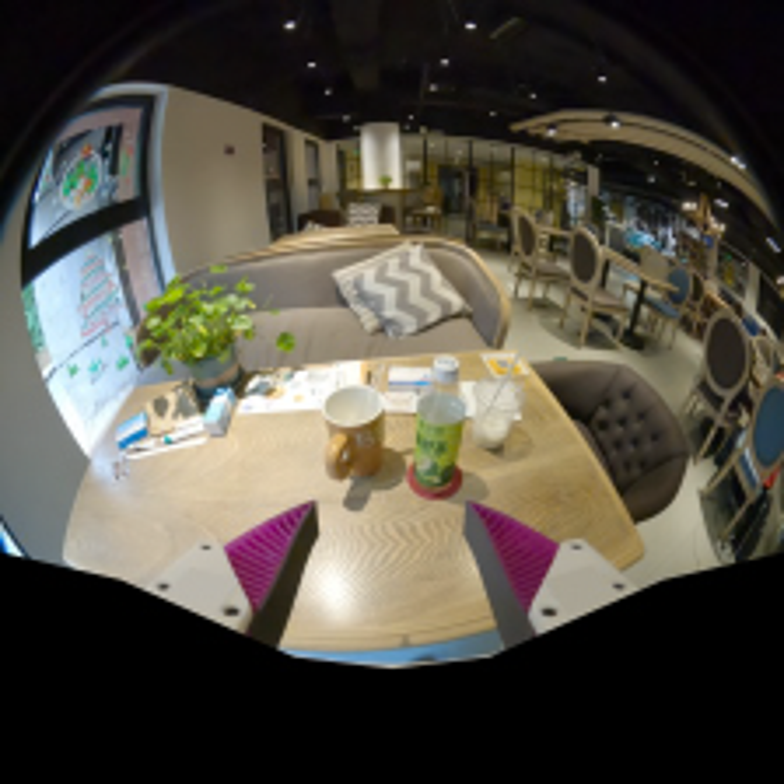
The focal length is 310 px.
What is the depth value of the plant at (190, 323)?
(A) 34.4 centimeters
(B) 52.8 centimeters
B
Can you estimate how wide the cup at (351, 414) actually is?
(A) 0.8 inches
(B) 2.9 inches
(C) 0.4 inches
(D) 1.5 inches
B
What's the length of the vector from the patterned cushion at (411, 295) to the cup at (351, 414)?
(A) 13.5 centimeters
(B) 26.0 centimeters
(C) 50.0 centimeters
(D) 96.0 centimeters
D
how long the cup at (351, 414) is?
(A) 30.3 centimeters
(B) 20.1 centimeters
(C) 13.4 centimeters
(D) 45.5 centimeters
C
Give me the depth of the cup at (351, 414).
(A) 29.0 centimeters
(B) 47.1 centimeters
B
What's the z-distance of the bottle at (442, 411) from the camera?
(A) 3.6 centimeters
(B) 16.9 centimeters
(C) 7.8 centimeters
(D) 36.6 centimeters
D
